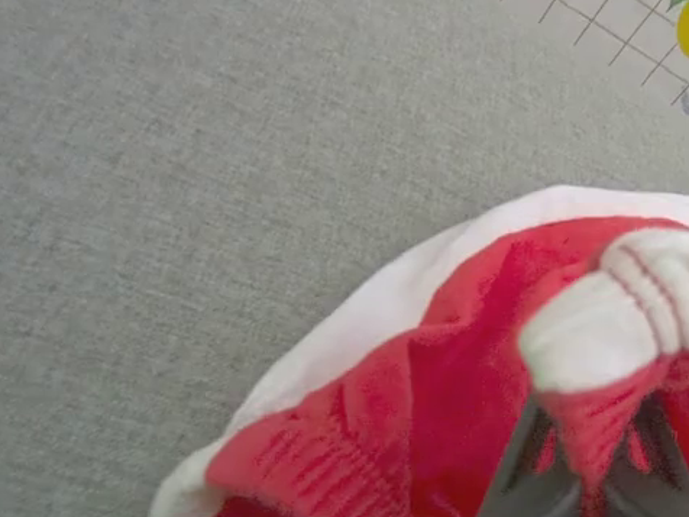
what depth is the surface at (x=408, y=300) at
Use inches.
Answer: 6.7 inches
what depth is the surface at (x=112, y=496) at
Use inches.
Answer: 5.5 inches
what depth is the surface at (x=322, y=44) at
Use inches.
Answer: 9.1 inches
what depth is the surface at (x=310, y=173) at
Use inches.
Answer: 7.8 inches
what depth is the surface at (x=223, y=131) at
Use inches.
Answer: 7.7 inches
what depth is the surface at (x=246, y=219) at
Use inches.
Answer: 7.2 inches
